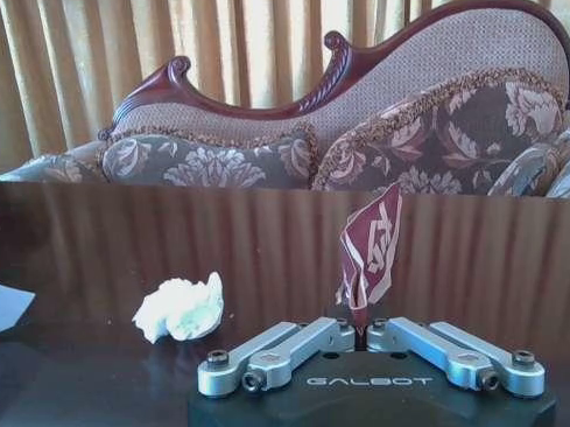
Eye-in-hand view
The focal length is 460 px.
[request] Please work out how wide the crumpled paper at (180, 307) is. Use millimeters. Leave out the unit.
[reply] 47
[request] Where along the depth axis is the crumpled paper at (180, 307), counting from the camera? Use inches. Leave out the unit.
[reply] 9.6
